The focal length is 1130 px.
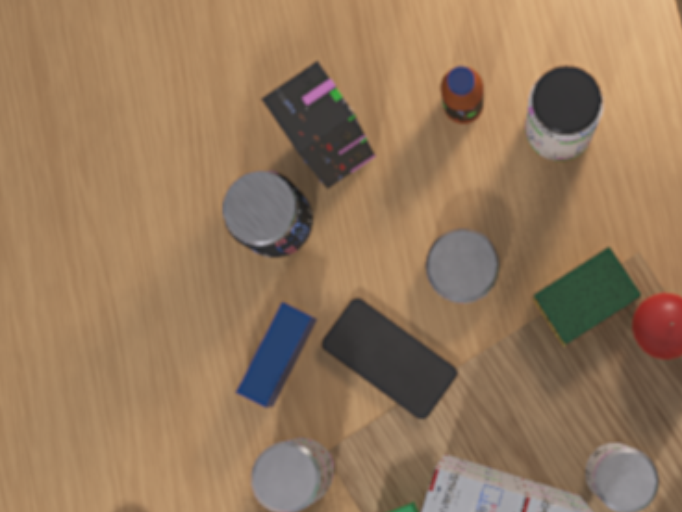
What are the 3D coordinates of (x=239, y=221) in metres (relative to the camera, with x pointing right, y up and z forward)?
(-0.109, 0.038, 1.251)

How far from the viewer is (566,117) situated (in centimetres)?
118.4

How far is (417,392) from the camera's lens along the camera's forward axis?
4.248 ft

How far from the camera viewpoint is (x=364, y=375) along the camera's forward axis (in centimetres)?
130.5

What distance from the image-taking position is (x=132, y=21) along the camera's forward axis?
1404 millimetres

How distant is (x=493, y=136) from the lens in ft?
4.360

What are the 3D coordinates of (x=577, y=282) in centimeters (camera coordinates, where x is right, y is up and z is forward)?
(26.6, -3.1, 125.6)

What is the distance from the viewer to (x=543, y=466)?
1274 mm

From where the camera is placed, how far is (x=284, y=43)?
1.376 m

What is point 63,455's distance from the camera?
135.1 centimetres

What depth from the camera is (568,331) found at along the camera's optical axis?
125.1 cm

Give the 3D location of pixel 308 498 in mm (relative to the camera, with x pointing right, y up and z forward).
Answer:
(-33, -253, 1196)
